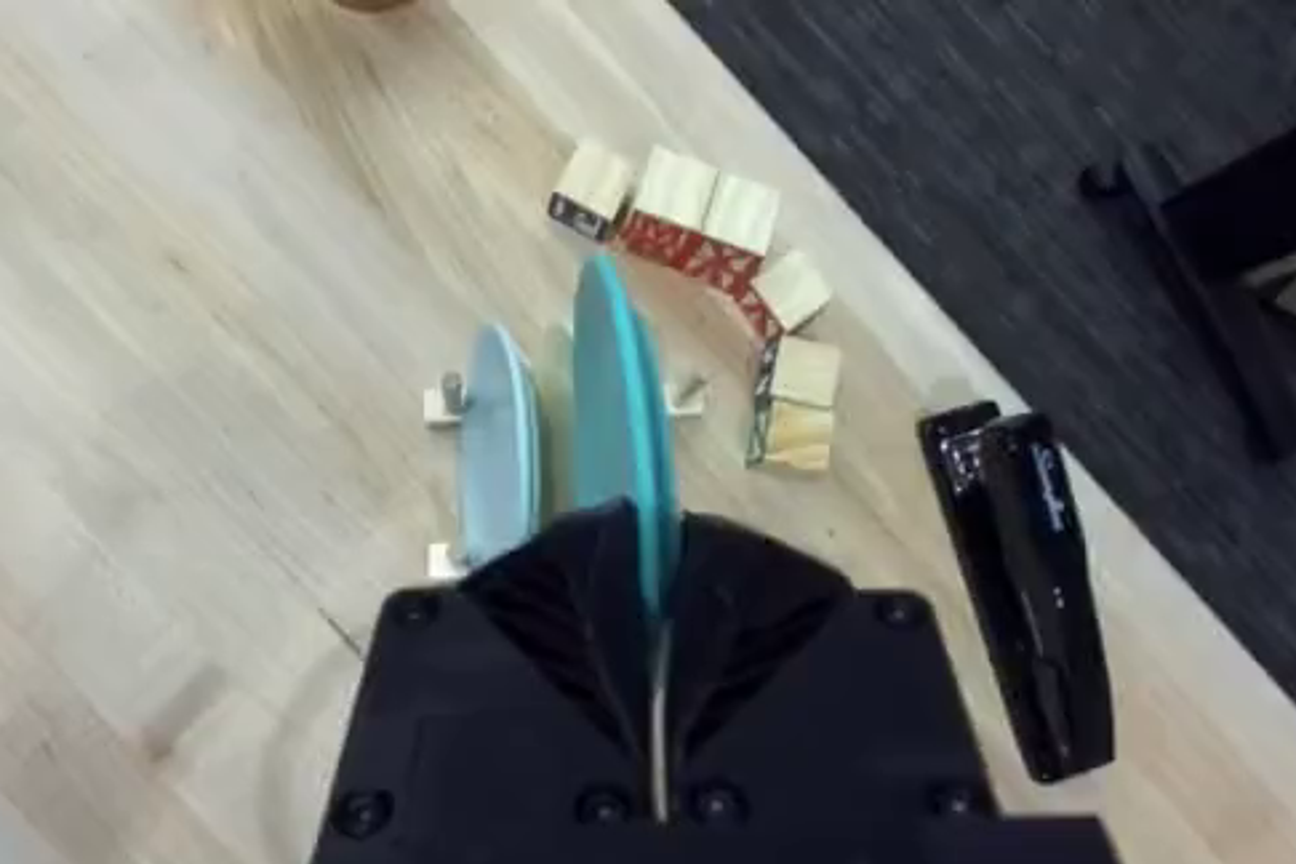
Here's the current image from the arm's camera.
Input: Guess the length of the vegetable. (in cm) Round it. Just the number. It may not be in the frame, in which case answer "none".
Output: none
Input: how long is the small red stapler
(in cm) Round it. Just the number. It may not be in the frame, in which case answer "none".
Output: none
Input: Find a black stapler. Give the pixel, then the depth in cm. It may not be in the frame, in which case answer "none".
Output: (1025, 577), 44 centimeters
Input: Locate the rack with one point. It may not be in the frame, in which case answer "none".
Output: (441, 404)
